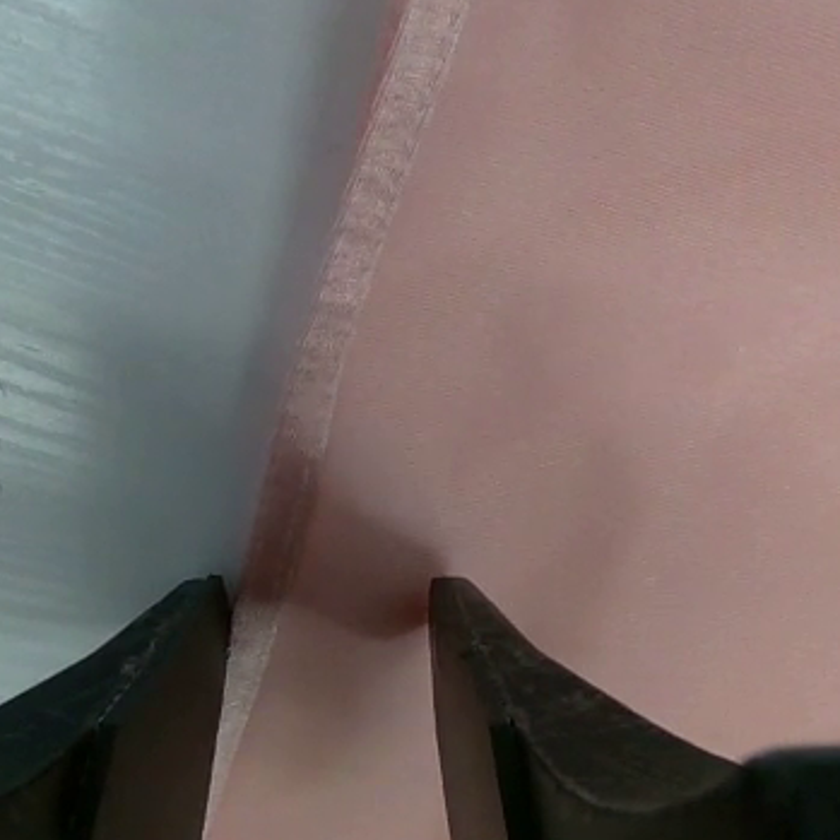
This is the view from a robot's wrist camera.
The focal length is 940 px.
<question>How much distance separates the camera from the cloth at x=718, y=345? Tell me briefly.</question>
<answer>Around 14.1 centimeters.</answer>
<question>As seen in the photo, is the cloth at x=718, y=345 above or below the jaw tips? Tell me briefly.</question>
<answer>In the photo, the cloth at x=718, y=345 is above the jaw tips.</answer>
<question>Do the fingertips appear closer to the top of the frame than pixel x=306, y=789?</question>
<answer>Yes.</answer>
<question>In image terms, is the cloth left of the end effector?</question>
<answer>No.</answer>
